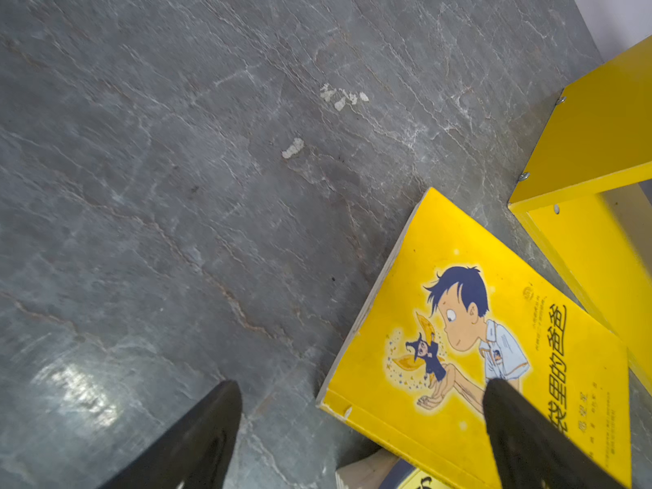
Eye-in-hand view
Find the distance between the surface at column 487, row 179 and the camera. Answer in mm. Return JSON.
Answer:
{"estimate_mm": 232}
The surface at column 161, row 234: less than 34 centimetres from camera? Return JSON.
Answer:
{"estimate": true}
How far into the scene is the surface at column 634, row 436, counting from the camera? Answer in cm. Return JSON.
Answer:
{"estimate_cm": 25.8}
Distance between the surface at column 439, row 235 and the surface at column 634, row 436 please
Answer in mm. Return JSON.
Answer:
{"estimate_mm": 330}
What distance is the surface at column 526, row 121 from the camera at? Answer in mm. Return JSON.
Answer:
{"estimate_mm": 264}
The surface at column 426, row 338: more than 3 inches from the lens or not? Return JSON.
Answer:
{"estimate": true}
